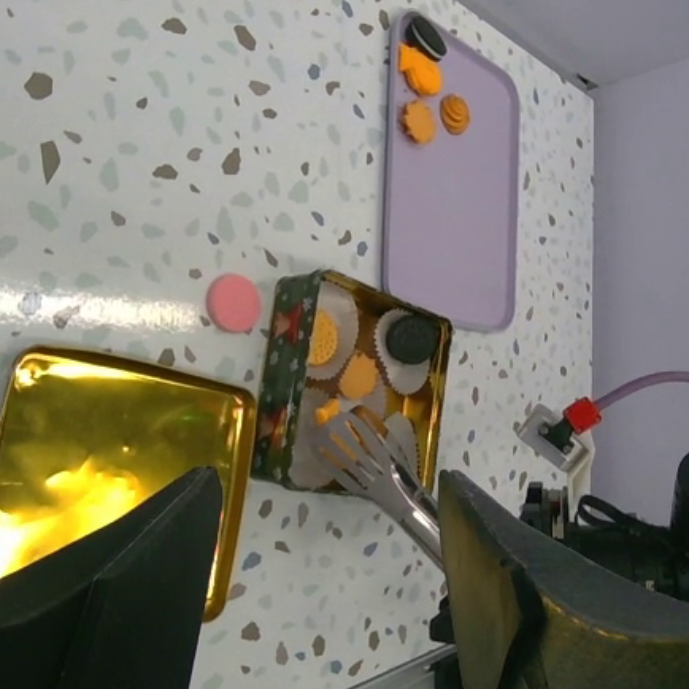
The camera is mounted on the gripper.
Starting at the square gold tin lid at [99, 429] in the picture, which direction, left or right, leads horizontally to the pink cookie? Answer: right
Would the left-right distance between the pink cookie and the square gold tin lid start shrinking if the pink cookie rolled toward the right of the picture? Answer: no
